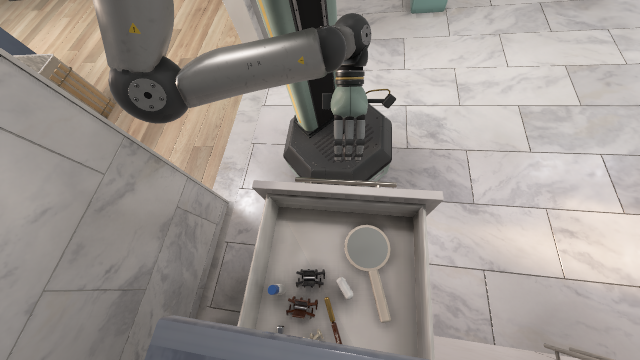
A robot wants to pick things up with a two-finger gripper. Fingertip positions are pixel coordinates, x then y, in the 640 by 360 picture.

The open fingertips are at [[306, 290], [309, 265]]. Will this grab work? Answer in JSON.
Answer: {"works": true}

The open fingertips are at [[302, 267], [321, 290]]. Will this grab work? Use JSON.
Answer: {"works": true}

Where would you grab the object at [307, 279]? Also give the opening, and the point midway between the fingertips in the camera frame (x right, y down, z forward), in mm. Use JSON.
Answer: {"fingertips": [[310, 265], [311, 291]], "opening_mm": 50, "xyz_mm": [-19, 212, 507]}

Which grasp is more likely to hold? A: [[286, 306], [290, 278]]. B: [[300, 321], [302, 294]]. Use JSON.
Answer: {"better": "B", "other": "blocked"}

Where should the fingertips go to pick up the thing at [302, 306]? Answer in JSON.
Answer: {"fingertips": [[300, 322], [304, 292]]}

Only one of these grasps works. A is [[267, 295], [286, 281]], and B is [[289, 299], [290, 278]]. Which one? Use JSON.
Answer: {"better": "A", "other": "misses"}

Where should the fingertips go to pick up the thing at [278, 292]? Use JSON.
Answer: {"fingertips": [[277, 299], [278, 279]]}

